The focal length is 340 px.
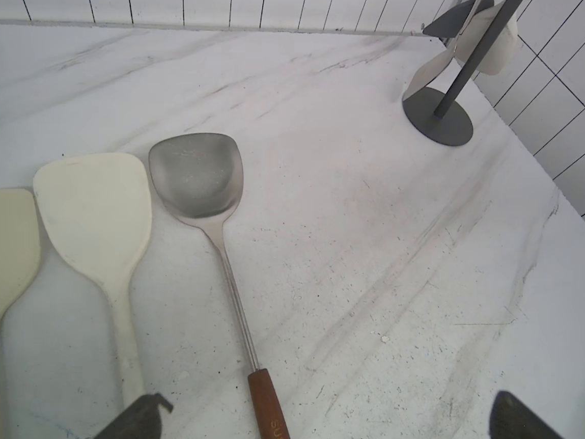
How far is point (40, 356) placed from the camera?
291 millimetres

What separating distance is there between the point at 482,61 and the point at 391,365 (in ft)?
1.46

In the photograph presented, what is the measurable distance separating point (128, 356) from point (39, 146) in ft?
0.78

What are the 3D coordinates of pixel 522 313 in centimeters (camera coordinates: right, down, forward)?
(29.9, 11.4, 43.1)

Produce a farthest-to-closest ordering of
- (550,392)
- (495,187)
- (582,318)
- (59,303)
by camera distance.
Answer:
1. (495,187)
2. (582,318)
3. (550,392)
4. (59,303)

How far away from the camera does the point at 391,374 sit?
13.87 inches

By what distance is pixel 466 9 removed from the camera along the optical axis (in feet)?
1.58

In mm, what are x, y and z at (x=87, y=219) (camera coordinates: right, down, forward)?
(-188, -1, 328)

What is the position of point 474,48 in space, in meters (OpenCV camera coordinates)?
(0.275, -0.243, 0.499)

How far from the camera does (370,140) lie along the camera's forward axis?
0.52 metres

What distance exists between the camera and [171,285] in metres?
0.34

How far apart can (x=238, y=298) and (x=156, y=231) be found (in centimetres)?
11.1

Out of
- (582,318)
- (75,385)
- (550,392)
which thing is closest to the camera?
(75,385)

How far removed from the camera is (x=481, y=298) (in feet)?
1.40

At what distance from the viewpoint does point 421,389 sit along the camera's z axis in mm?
352

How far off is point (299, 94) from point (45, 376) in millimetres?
437

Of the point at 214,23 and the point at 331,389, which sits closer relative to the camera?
the point at 331,389

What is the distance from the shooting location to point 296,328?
35.2cm

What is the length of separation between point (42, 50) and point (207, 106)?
209mm

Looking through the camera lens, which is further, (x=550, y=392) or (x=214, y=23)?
(x=214, y=23)

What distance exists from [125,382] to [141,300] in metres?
0.07

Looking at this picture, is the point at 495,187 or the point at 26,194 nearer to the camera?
the point at 26,194

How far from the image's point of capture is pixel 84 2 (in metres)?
0.51
